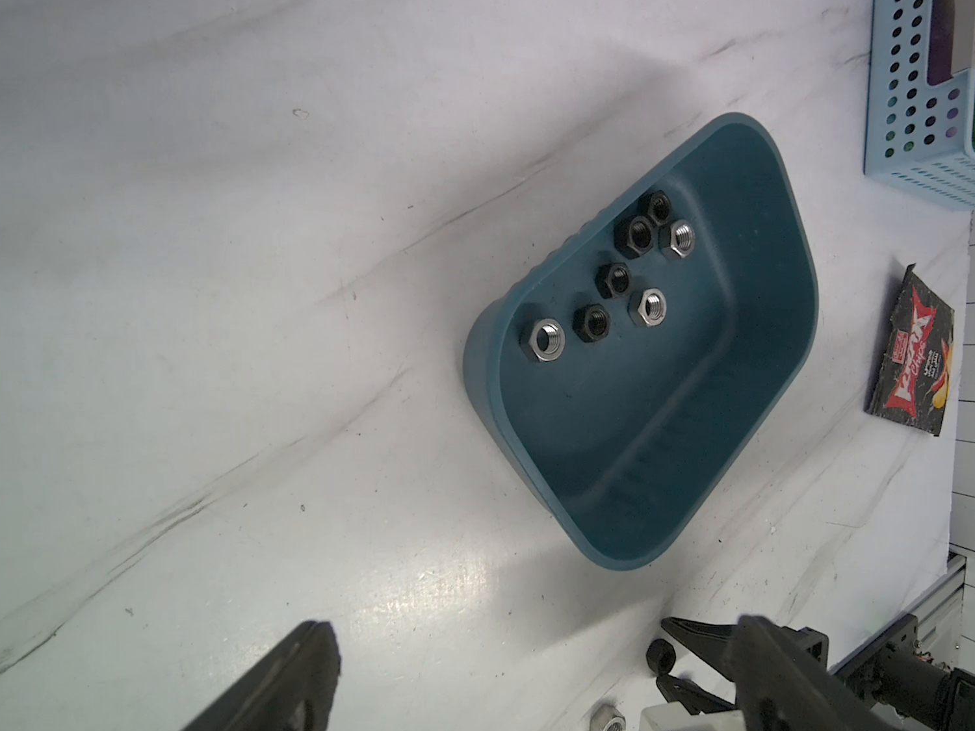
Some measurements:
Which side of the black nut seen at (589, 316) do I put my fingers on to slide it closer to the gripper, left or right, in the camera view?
right

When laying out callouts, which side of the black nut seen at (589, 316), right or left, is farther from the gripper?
right

